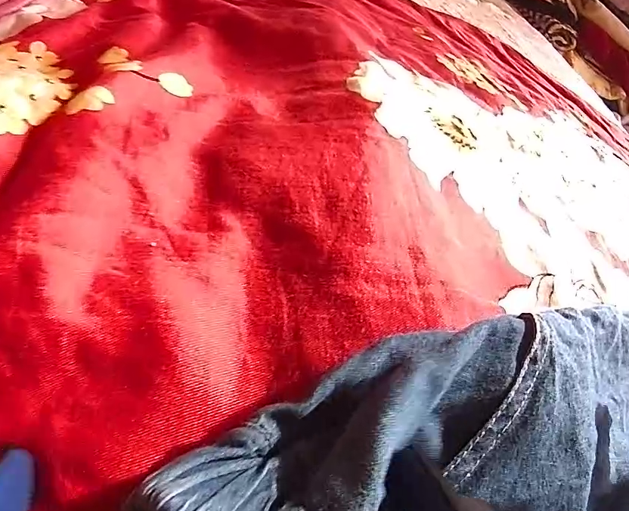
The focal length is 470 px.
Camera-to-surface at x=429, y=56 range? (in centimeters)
About 36.5 centimeters

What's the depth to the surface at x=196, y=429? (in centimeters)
About 10.9 centimeters

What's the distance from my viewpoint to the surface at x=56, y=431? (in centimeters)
About 9.8 centimeters

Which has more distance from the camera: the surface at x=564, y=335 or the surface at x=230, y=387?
The surface at x=564, y=335

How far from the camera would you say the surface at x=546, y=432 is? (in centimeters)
About 12.3 centimeters

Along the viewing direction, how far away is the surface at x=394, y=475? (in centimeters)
About 9.7 centimeters

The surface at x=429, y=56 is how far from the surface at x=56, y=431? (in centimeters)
About 38.1 centimeters

